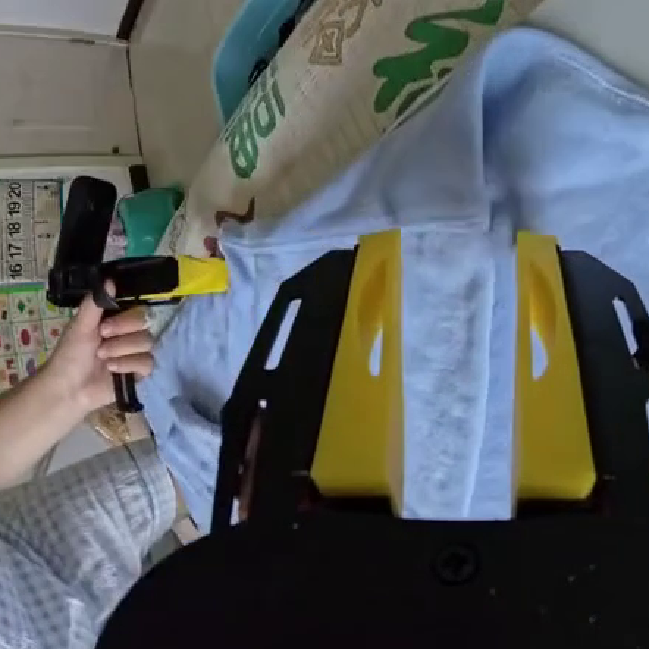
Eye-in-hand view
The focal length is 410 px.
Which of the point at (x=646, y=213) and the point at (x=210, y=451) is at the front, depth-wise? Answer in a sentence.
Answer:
Of the point at (x=646, y=213) and the point at (x=210, y=451), the camera is closer to the point at (x=646, y=213).
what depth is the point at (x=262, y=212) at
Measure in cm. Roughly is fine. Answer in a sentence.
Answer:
From the lens, the point at (x=262, y=212) is about 39 cm away.
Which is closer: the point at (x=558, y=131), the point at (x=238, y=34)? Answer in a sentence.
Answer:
Of the point at (x=558, y=131) and the point at (x=238, y=34), the shallower in depth is the point at (x=558, y=131).
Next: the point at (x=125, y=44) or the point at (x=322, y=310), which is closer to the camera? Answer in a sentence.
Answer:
Of the two, the point at (x=125, y=44) and the point at (x=322, y=310), the one nearest the camera is the point at (x=322, y=310).
